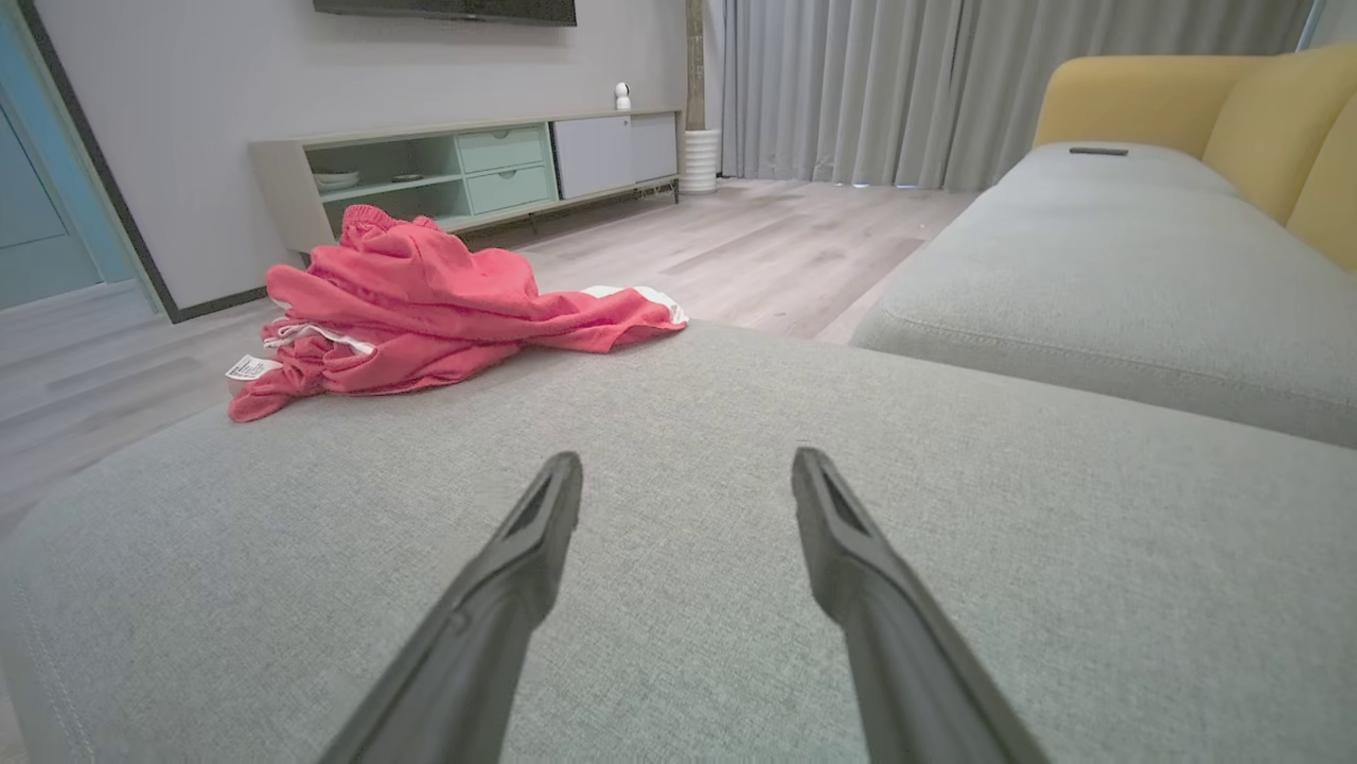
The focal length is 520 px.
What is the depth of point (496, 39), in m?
2.332
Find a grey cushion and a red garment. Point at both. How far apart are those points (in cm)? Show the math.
Grey cushion: pixel (1124, 534), depth ≈ 21.7 cm
Red garment: pixel (440, 306), depth ≈ 37.0 cm
Difference in the image plane ≈ 38.3 cm
Depth difference = 37.0 - 21.7 = 15.3 cm
Total distance = √(difference in the image plane² + depth difference²) = √(38.3² + 15.3²) = 41.2 cm
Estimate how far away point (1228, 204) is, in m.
0.934
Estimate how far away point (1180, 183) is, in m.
1.119
